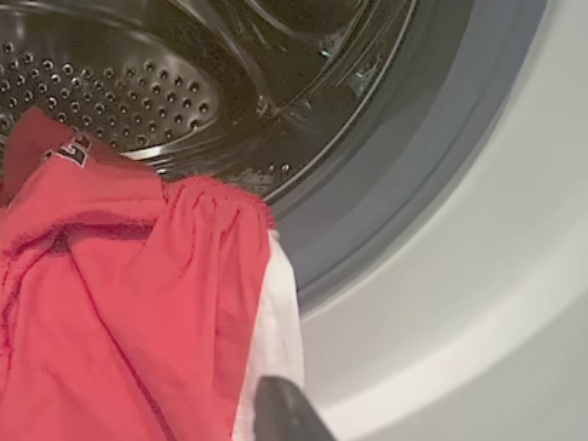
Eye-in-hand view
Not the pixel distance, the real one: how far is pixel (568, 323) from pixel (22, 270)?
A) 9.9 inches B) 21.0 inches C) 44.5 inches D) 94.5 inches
A

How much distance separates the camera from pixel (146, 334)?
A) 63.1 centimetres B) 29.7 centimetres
B

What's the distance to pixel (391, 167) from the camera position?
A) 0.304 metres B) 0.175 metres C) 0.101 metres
A

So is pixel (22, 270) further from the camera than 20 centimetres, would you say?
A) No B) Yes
B

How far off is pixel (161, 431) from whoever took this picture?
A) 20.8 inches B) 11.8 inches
B

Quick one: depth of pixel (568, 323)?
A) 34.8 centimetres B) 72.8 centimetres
A

